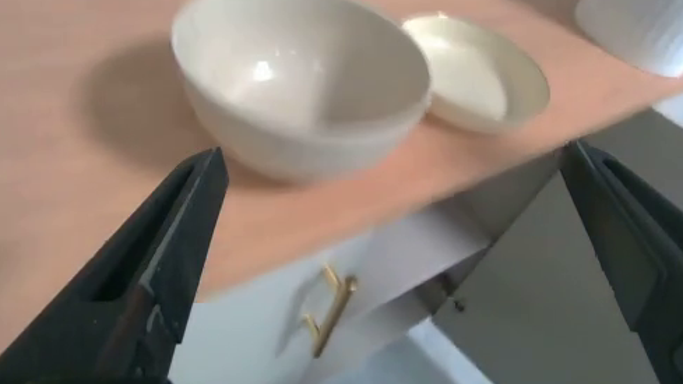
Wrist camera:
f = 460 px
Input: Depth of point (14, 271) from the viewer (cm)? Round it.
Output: 20 cm
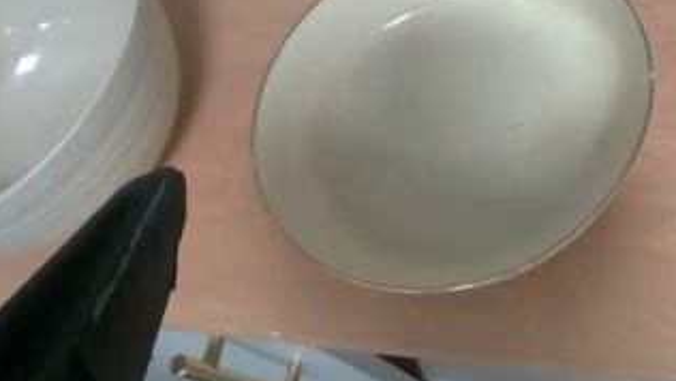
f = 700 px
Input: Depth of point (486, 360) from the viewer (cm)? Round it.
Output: 23 cm
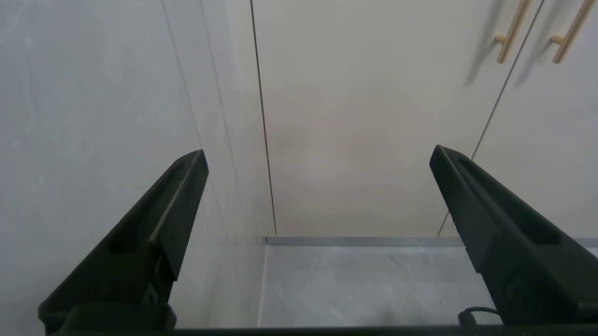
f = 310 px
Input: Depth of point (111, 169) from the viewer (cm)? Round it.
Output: 19 cm
